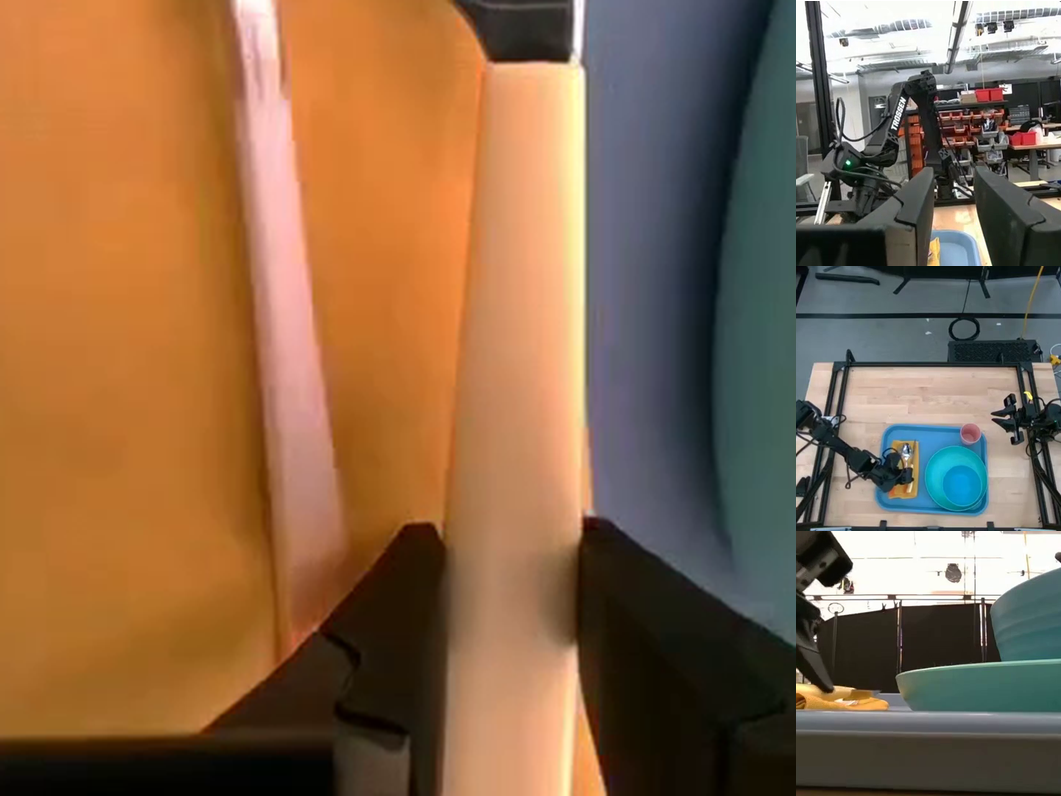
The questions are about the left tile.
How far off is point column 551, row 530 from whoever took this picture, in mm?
102 mm

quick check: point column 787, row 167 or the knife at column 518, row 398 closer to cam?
the knife at column 518, row 398

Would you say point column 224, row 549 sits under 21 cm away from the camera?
yes

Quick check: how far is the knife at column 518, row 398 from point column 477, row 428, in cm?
0.6 cm

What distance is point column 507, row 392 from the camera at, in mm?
103 mm

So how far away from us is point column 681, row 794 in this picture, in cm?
6.5 cm

